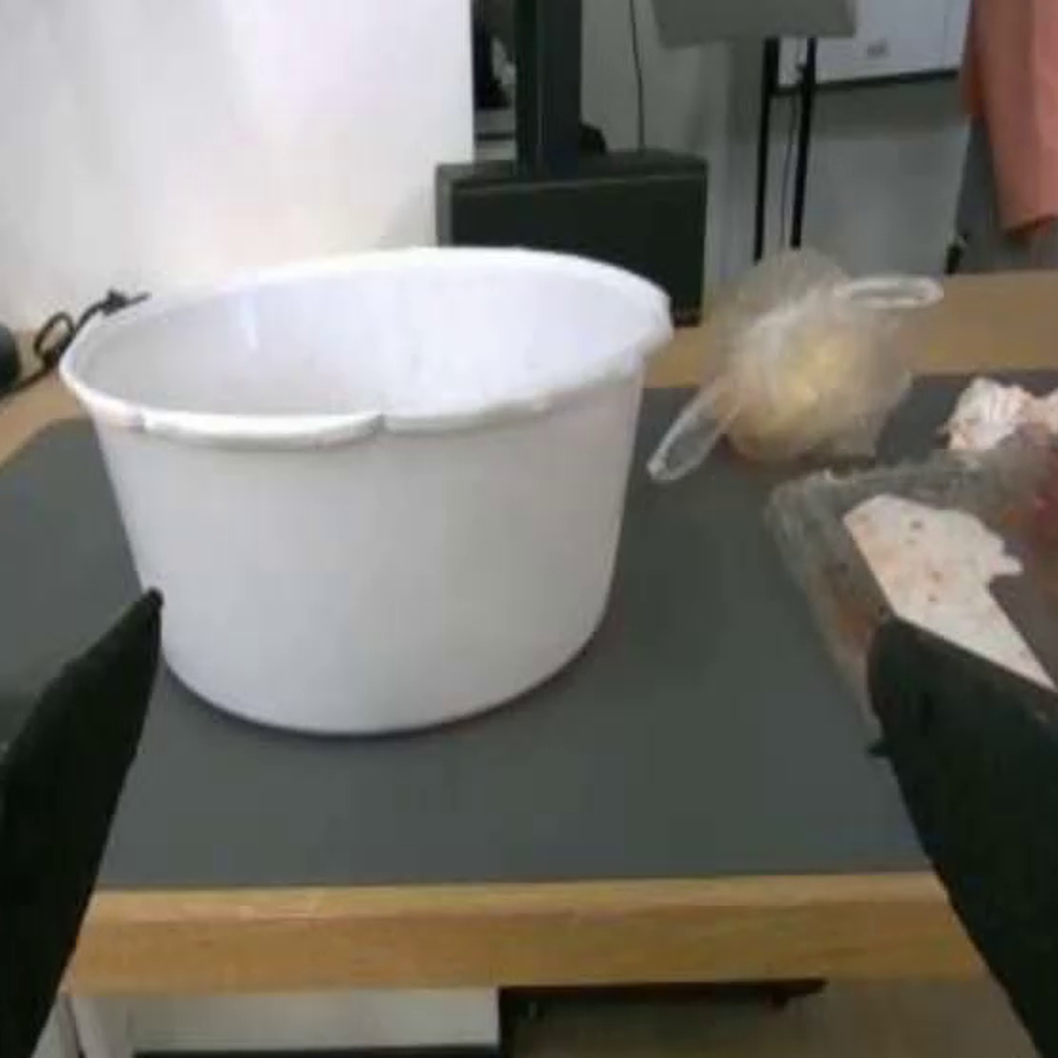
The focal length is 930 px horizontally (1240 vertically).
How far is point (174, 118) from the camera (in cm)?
82.9
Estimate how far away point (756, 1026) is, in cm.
129.8
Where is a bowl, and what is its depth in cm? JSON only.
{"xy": [375, 484], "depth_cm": 28.1}
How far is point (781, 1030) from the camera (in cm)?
129.1
